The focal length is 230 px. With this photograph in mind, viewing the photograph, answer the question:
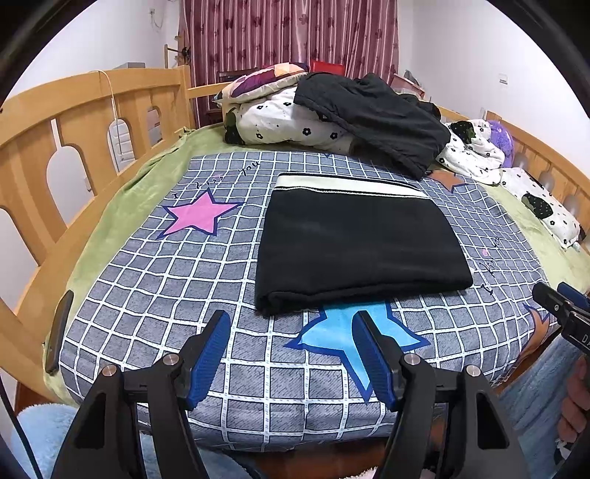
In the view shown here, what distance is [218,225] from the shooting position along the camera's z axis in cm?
40.5

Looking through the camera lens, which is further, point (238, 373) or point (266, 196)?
point (266, 196)

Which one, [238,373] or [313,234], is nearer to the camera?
[238,373]

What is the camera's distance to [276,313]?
0.882 ft

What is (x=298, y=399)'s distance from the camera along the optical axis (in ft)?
0.638

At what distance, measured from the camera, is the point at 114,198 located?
0.459 meters

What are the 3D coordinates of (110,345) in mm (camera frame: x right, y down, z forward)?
(-228, 113, 201)

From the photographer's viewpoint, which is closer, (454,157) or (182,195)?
(182,195)

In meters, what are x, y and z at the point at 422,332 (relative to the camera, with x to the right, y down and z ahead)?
(0.167, 0.098, 0.243)

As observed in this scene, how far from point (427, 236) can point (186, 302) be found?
0.379m

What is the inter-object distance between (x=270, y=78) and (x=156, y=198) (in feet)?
1.897

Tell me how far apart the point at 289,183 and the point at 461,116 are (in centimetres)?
142.7

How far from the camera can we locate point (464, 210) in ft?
1.627

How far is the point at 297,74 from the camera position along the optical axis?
642 millimetres

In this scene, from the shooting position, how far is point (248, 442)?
0.563ft

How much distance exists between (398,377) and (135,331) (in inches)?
11.36

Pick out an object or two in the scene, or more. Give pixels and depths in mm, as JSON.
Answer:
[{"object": "grey checked bedspread", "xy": [165, 294], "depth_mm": 279}, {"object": "loose black garment", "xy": [372, 114], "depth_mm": 558}]

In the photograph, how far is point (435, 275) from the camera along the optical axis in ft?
0.890
